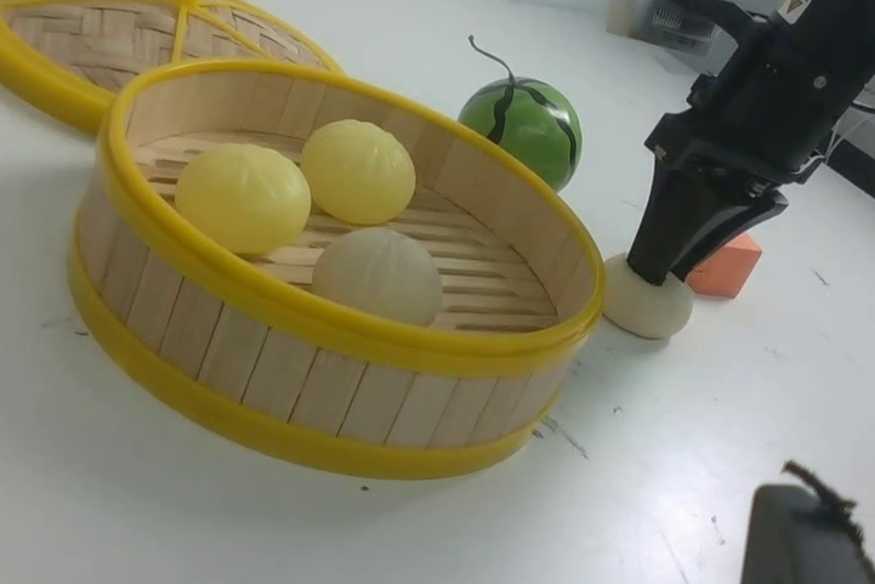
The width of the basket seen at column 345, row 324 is 20.0 centimeters.
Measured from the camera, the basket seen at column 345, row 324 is 37.9 centimeters away.
